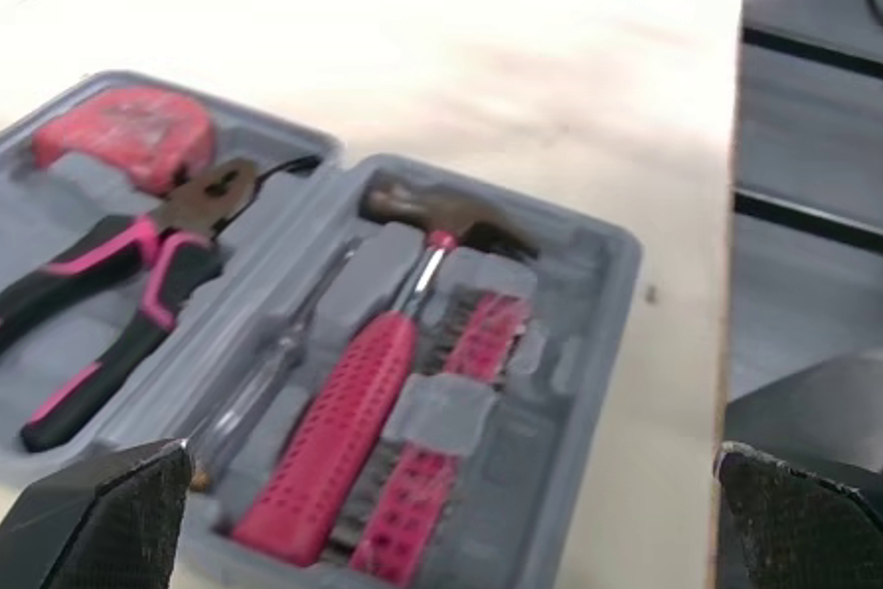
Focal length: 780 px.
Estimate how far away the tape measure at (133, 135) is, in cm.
30.9
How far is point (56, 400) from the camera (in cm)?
22.2
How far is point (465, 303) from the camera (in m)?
0.27
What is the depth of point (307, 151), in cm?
32.7
